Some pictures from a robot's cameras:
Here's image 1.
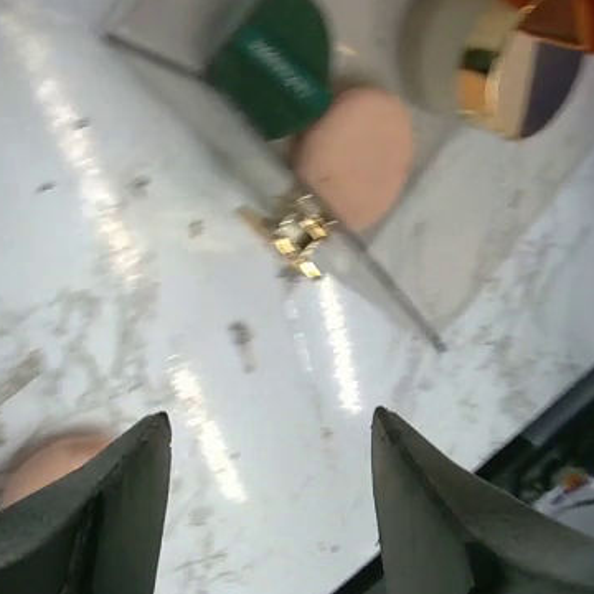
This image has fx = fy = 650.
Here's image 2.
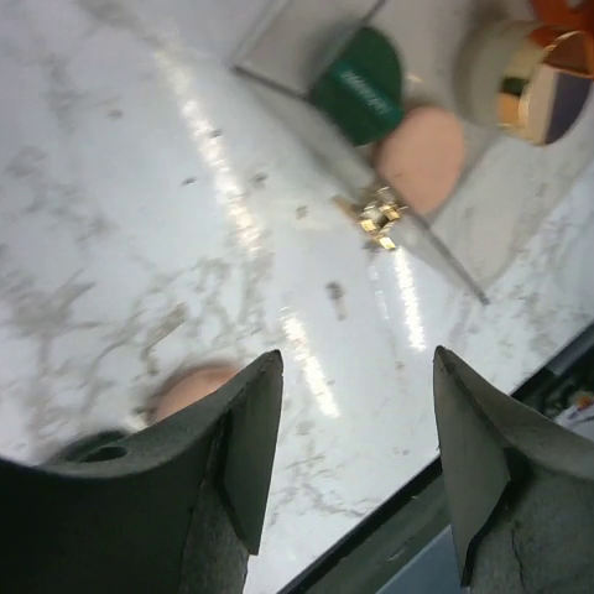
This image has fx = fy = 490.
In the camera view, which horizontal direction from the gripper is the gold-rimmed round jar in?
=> right
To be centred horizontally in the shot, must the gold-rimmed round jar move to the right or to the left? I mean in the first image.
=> left
